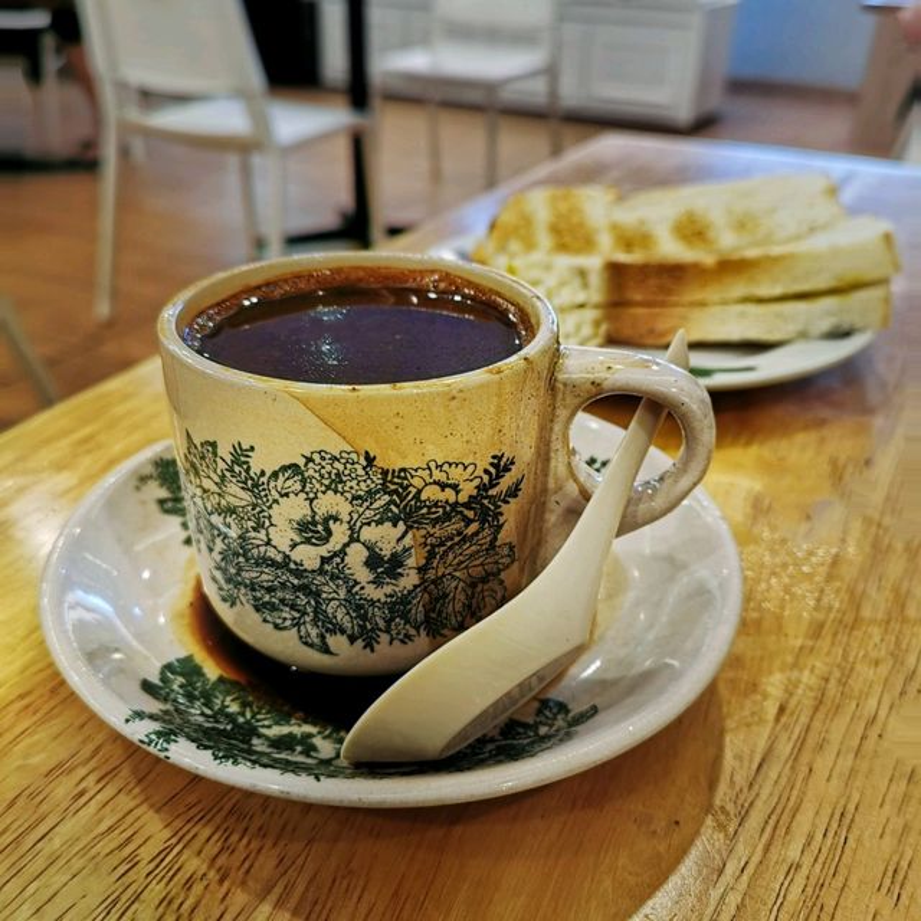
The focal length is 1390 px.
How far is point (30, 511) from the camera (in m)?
0.35
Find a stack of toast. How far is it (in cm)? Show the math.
Location: (698, 261)
Edges: (474, 252), (897, 269)
Span in the image = √((897 - 474)² + (269 - 252)²) = 423 px
Actual span ≈ 13.6 cm
Depth = focal length × actual span / span in the image = 1390 × 13.6 / 423 = 44.7 cm
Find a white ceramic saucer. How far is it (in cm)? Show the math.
Location: (295, 754)
Edges: (48, 639), (721, 656)
Span in the image = √((721 - 48)² + (656 - 639)²) = 673 px
Actual span ≈ 14.2 cm
Depth = focal length × actual span / span in the image = 1390 × 14.2 / 673 = 29.3 cm
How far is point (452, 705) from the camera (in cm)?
26.5
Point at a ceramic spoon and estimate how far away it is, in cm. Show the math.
Location: (514, 629)
Edges: (402, 759), (687, 344)
Span in the image = √((687 - 402)² + (759 - 344)²) = 503 px
Actual span ≈ 9.8 cm
Depth = focal length × actual span / span in the image = 1390 × 9.8 / 503 = 27.1 cm
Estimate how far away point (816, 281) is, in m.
0.44
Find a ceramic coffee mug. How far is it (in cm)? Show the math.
Location: (392, 478)
Edges: (189, 517), (711, 413)
Span in the image = √((711 - 189)² + (517 - 413)²) = 532 px
Actual span ≈ 10.8 cm
Depth = focal length × actual span / span in the image = 1390 × 10.8 / 532 = 28.2 cm
